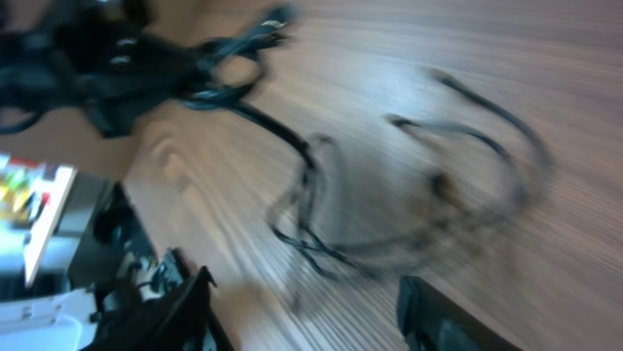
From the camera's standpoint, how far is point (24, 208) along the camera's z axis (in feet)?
6.164

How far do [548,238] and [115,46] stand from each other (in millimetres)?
369

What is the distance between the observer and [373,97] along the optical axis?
15.44 inches

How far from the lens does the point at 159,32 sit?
0.781m

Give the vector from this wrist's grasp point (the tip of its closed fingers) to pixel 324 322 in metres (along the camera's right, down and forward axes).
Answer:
(0.019, 0.138, 0.275)

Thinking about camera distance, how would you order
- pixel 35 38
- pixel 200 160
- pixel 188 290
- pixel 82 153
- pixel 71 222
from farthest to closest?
pixel 71 222 > pixel 82 153 > pixel 200 160 > pixel 35 38 > pixel 188 290

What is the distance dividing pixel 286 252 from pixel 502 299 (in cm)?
25.6

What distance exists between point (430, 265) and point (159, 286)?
485mm

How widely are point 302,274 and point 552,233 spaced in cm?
26.9

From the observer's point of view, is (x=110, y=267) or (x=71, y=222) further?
(x=110, y=267)

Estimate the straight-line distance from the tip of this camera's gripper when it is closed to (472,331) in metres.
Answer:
0.047

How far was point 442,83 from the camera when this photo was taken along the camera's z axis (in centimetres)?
33.8

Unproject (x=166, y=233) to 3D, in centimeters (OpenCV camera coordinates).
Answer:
(-29.6, 12.3, 66.0)

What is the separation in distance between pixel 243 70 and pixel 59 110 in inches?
18.83

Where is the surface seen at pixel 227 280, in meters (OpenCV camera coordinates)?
(-0.129, 0.167, 0.500)

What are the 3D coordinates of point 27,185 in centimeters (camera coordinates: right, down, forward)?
(-164.5, 6.4, 183.2)

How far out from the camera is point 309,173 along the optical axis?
0.435m

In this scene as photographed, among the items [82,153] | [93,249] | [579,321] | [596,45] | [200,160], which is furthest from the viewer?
[93,249]

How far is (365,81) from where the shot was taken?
1.330ft

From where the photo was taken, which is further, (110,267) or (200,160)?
(110,267)

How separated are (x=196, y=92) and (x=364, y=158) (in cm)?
21.0

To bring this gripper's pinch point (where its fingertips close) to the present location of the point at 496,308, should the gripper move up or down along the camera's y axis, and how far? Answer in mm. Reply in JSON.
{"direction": "down", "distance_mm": 78}

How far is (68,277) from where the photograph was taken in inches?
78.48

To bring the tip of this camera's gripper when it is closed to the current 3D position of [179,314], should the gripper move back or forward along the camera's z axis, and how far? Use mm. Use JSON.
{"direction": "back", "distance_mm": 22}

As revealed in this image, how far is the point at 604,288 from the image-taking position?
22.6 cm

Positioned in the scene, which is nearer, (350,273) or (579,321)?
(579,321)

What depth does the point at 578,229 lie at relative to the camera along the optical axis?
0.241 metres
